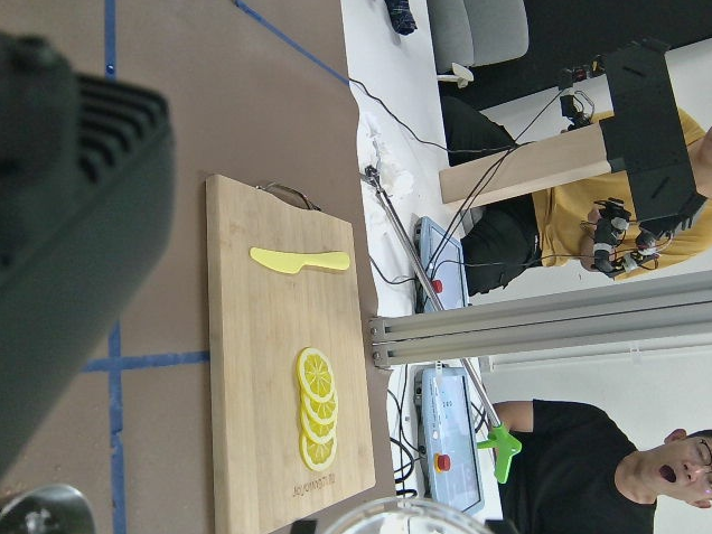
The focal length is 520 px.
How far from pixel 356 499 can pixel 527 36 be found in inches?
89.07

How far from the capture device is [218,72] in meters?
0.550

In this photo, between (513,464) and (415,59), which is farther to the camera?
(513,464)

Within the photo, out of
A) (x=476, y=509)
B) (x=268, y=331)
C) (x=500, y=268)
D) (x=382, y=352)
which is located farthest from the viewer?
(x=500, y=268)

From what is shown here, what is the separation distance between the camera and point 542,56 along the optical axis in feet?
7.763

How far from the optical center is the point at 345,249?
661 mm

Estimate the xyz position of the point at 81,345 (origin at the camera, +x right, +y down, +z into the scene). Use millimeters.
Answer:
(-45, 13, 85)

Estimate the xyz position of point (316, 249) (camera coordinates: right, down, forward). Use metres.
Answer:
(-0.047, -0.021, 0.608)

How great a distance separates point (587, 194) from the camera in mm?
1598

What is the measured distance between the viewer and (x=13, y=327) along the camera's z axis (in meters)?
0.067

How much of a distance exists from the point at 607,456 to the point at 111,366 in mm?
1530

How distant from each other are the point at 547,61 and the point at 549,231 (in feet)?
3.676

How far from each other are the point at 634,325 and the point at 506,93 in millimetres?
2150

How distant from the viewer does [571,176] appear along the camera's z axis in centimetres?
123.3

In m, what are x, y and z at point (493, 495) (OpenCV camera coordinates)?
(0.330, 0.550, 1.248)

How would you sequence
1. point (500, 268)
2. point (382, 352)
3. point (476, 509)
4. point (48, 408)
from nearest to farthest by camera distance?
point (48, 408)
point (382, 352)
point (476, 509)
point (500, 268)

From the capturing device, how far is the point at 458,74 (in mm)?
2236

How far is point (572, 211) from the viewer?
160.1 cm

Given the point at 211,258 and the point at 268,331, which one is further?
the point at 268,331

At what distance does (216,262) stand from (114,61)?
7.53 inches

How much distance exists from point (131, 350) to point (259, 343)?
0.126 m

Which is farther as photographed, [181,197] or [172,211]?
[181,197]

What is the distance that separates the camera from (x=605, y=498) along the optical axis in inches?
58.09
